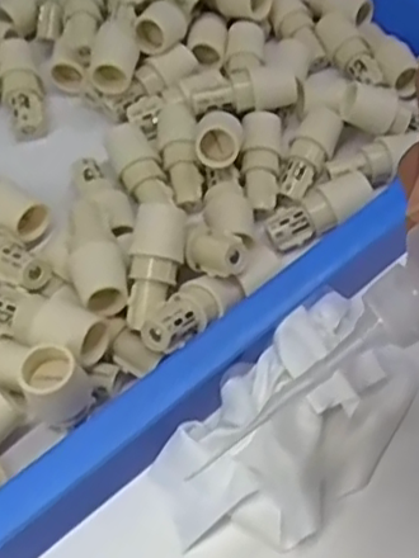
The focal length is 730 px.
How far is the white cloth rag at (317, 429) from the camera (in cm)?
30.3
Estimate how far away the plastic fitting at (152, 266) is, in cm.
31.0
